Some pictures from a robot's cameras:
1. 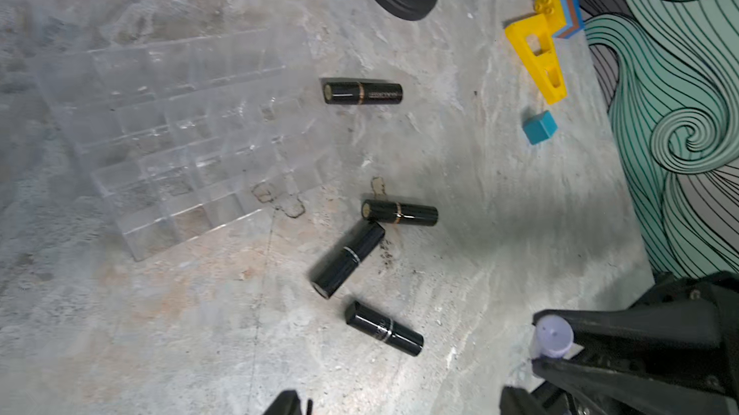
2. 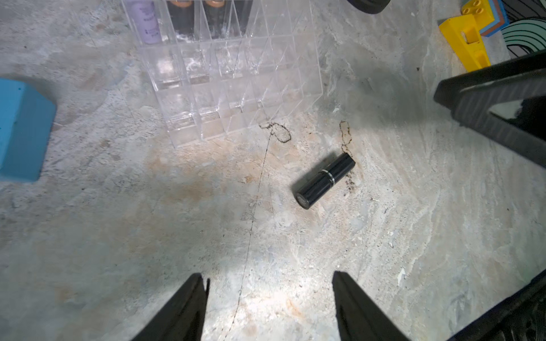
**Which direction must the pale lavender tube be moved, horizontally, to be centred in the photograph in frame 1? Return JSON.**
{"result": "left"}

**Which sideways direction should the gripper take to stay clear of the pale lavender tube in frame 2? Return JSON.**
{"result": "right"}

